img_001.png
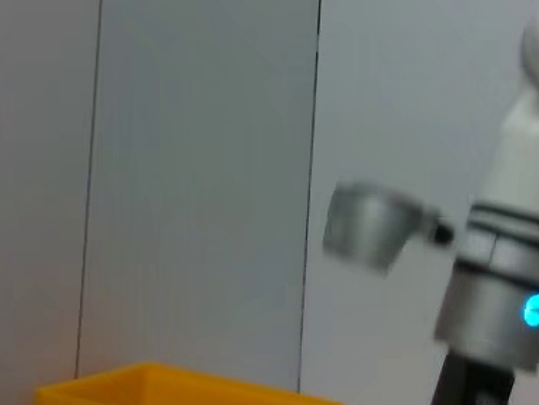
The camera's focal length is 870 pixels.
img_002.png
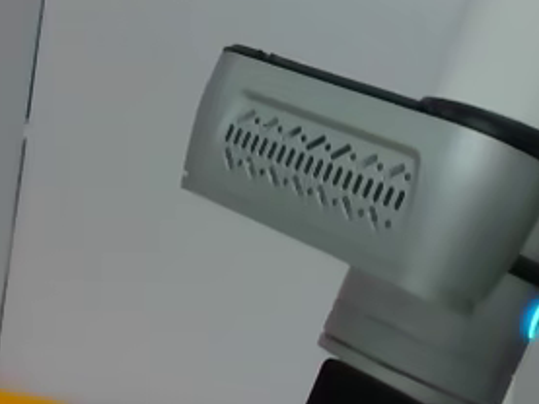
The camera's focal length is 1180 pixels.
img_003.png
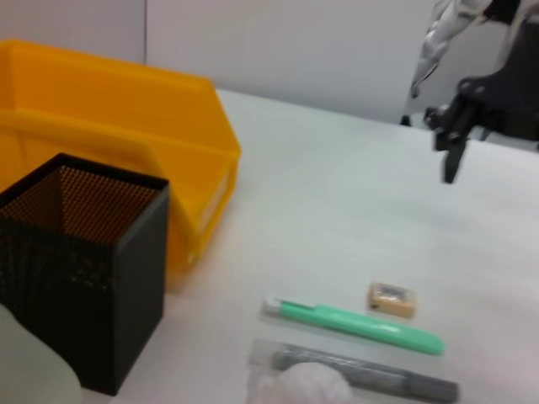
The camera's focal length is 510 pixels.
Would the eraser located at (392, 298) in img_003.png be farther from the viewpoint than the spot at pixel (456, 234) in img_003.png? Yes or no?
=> no
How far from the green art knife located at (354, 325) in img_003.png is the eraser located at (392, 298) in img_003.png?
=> 0.044 m
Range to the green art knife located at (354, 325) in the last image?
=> 0.363 m
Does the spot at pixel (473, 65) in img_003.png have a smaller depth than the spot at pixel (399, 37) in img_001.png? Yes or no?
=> no
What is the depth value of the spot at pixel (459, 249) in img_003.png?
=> 0.484 m
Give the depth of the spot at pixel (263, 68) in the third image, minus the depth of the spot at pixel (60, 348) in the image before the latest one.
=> -0.171 m
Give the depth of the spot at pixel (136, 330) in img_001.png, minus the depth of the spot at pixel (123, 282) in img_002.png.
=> -0.177 m
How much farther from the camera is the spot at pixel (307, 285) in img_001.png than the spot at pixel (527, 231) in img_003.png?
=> 0.536 m
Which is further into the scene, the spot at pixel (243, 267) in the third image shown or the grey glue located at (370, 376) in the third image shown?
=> the spot at pixel (243, 267) in the third image shown
